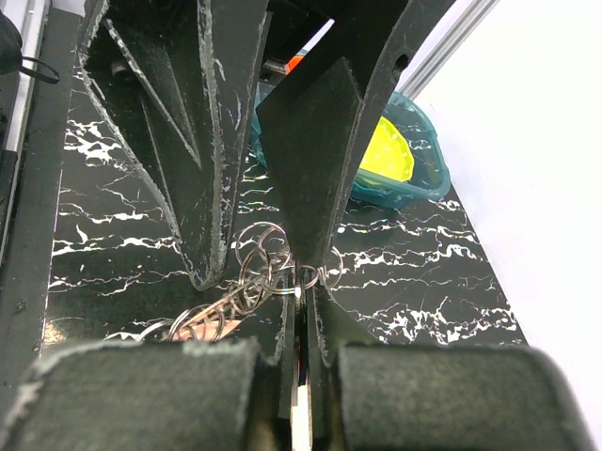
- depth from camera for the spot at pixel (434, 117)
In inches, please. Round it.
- 33 inches
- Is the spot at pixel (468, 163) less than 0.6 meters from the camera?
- nope
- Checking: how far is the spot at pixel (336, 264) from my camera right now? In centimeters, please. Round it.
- 53 centimeters
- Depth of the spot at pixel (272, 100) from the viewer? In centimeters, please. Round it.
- 15 centimeters
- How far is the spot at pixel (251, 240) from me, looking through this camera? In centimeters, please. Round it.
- 48 centimeters
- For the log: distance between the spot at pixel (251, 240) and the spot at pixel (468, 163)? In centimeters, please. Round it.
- 52 centimeters
